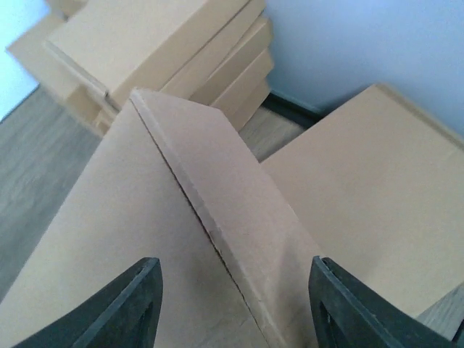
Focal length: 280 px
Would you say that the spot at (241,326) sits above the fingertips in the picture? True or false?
False

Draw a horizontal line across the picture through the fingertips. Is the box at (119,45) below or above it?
Above

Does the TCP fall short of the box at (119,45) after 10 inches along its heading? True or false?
False

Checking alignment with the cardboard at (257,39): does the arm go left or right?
Right

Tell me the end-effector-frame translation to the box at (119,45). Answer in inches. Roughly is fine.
4 inches to the left, 3 inches up, 8 inches forward

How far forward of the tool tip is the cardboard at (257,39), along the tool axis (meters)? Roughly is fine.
0.29 meters

